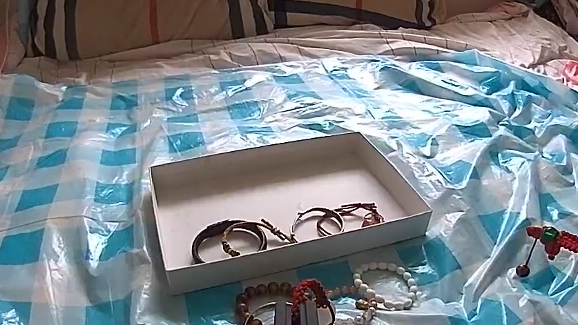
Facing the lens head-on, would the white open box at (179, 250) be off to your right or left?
right

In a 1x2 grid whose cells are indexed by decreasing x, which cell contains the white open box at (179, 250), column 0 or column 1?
column 1

